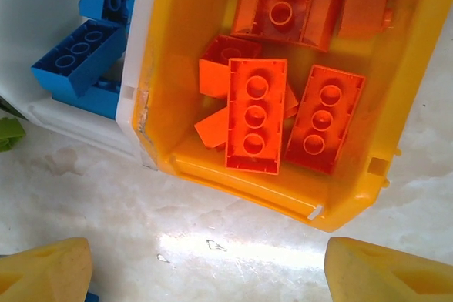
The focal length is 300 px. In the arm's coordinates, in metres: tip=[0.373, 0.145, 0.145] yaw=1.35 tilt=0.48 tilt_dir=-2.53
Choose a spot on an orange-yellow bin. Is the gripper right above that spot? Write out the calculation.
Orange-yellow bin: at (162, 65)
Spot straight below the gripper: (263, 178)
Error right in the image ~ -0.046 m
Error up in the image ~ 0.063 m
Image right, in the arm's axes = (cos(yaw), sin(yaw)) = (cos(1.35), sin(1.35)) = (0.219, 0.976)
Image up, in the arm's axes = (-sin(yaw), cos(yaw)) = (-0.976, 0.219)
Move = error right * image right + error up * image up = -0.046 * (0.219, 0.976) + 0.063 * (-0.976, 0.219) = (-0.072, -0.031) m
Target = tip + move = (0.373, 0.145) + (-0.072, -0.031) = (0.301, 0.114) m
Distance to move = sqrt((-0.072)**2 + (-0.031)**2) = 0.078 m
Lined up (within 0.02 m)? 0.078 >= 0.02, so no
